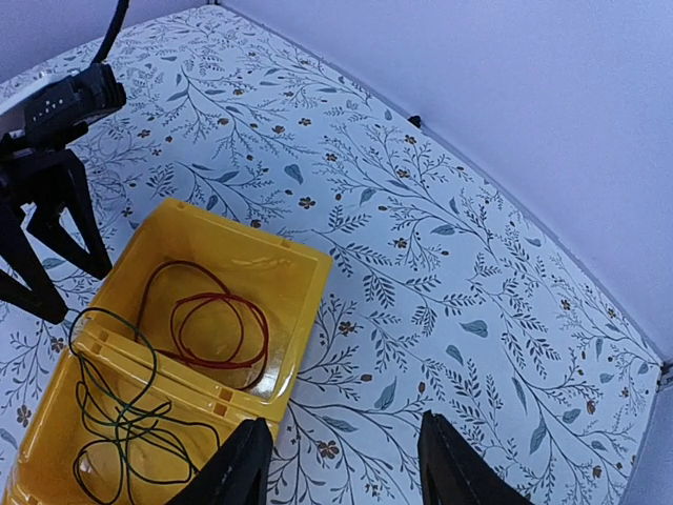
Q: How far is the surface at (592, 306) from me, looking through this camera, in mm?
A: The camera is 376 mm from the surface at (592, 306).
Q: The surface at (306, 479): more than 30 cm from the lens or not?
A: Nope
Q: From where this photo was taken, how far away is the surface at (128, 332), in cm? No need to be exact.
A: 26 cm from the camera.
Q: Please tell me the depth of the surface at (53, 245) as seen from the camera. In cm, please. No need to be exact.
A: Roughly 19 cm from the viewpoint.
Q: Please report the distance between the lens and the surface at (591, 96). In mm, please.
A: Maybe 319 mm.
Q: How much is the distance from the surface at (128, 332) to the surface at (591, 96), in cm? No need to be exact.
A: Roughly 54 cm in a straight line.
